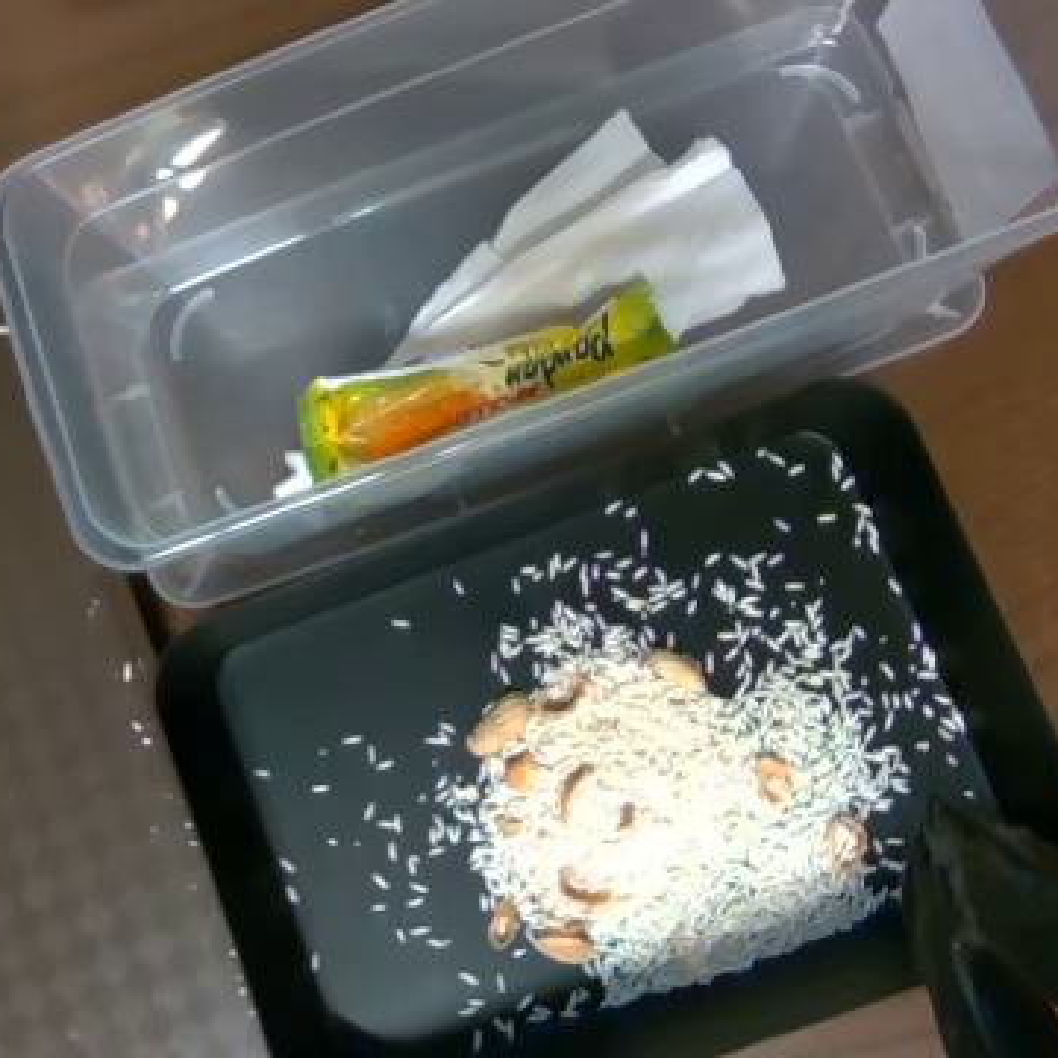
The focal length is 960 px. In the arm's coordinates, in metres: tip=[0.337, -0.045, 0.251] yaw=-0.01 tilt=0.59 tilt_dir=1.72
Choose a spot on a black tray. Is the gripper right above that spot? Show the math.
Black tray: pixel (345, 768)
Going straight down, the gripper lands at: (499, 731)
Offset right in the picture ≈ -0.057 m
Offset up in the picture ≈ -0.015 m
Picture right, in the arm's axes = (cos(yaw), sin(yaw)) = (cos(-0.01), sin(-0.01)) = (1.000, -0.010)
Picture up, in the arm's axes = (-sin(yaw), cos(yaw)) = (0.010, 1.000)
Move = offset right × picture right + offset up × picture up = -0.057 × (1.000, -0.010) + (-0.015) × (0.010, 1.000) = (-0.057, -0.014) m
Goal = tip + move = (0.337, -0.045) + (-0.057, -0.014) = (0.280, -0.059) m
Length of the move = √((-0.057)² + (-0.014)²) = 0.059 m
Lined up (within 0.02 m)? 0.059 ≥ 0.02, so no
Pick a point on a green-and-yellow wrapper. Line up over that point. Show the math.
Green-and-yellow wrapper: pixel (492, 374)
Going straight down, the gripper lands at: (499, 731)
Offset right in the picture ≈ -0.001 m
Offset up in the picture ≈ 0.123 m
Picture right, in the arm's axes = (cos(yaw), sin(yaw)) = (cos(-0.01), sin(-0.01)) = (1.000, -0.010)
Picture up, in the arm's axes = (-sin(yaw), cos(yaw)) = (0.010, 1.000)
Move = offset right × picture right + offset up × picture up = -0.001 × (1.000, -0.010) + 0.123 × (0.010, 1.000) = (0.000, 0.123) m
Goal = tip + move = (0.337, -0.045) + (0.000, 0.123) = (0.337, 0.078) m
Length of the move = √(0.000² + 0.123²) = 0.123 m
Already lined up (within 0.02 m)? 0.123 ≥ 0.02, so no
